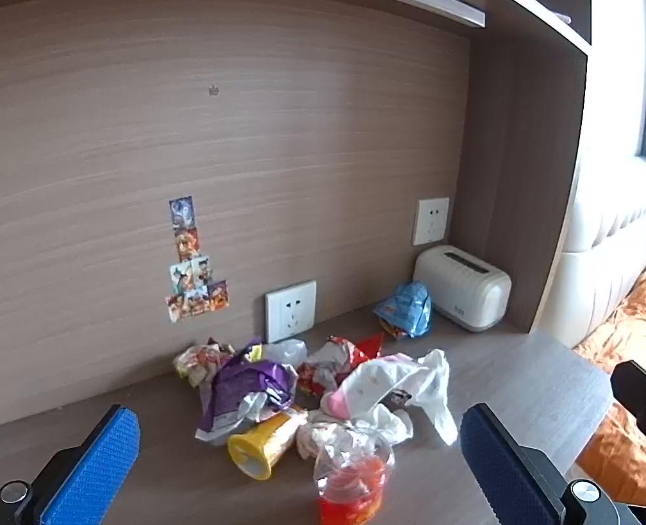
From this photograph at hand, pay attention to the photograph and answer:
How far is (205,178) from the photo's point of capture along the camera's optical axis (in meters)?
0.449

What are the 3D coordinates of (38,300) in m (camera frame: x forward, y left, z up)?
(0.371, 0.329, -0.037)

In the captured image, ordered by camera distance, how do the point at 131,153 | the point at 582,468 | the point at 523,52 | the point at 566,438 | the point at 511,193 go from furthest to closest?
1. the point at 582,468
2. the point at 511,193
3. the point at 523,52
4. the point at 566,438
5. the point at 131,153

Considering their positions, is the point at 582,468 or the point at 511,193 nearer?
the point at 511,193

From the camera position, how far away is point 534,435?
43.5 cm

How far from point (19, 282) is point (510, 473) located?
47.4 centimetres

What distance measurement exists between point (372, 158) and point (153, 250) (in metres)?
0.342

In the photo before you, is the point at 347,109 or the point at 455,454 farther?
the point at 347,109

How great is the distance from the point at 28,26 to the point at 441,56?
59.9 cm

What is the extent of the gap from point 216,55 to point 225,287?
0.987ft

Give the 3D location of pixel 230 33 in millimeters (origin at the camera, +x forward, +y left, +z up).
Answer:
(394, 101, 269)

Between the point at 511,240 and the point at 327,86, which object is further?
the point at 511,240

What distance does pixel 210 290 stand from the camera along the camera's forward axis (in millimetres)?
511

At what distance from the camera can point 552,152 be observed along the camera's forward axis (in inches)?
21.64

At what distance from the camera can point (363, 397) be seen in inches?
17.06

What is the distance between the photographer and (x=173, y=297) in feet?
1.579

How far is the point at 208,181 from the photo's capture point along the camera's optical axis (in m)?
0.453

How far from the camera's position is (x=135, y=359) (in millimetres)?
477

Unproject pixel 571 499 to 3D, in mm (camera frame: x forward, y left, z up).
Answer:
(61, -55, -48)

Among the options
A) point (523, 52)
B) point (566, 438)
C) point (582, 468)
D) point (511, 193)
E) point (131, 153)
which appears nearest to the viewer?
point (131, 153)

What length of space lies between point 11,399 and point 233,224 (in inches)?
15.21

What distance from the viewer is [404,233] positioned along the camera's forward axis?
693mm

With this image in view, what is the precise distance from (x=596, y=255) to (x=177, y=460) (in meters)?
1.139
